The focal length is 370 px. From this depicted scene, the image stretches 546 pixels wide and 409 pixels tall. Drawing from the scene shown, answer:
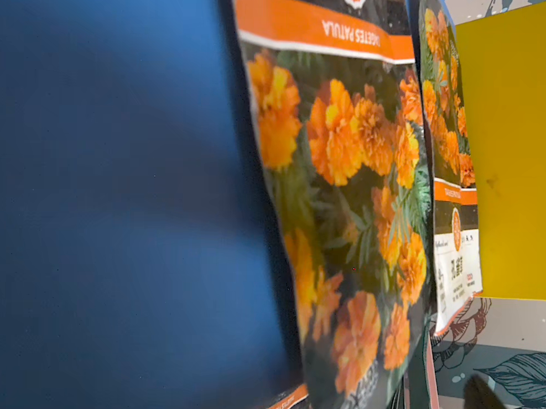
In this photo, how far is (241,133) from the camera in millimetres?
75

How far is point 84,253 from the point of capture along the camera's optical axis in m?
0.054

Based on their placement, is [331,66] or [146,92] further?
[331,66]

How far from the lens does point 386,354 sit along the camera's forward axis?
0.118m

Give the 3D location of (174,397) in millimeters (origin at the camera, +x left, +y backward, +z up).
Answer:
(14, -63, -27)

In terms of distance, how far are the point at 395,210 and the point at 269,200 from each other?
0.067 metres

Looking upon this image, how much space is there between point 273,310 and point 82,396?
0.035 meters

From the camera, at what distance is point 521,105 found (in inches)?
9.26

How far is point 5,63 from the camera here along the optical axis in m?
0.048

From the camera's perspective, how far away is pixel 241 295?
0.241 feet

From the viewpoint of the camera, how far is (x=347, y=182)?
10.3 cm

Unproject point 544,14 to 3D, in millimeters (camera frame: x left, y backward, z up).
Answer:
(-196, -229, 130)

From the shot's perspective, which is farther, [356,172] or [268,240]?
[356,172]

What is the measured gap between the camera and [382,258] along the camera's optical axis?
11.7 centimetres

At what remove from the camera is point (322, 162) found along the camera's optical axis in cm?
9.5

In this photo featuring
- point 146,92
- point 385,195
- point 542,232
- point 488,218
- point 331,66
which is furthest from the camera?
point 488,218

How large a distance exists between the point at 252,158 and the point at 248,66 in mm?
17

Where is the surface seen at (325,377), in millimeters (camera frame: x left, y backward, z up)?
(-13, -91, -39)

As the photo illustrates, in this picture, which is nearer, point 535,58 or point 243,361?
point 243,361

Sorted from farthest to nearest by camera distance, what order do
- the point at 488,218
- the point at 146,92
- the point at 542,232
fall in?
the point at 488,218 > the point at 542,232 > the point at 146,92

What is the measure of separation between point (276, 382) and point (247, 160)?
0.043 m

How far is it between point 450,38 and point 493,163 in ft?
0.295

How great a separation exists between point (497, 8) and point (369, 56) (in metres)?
0.514
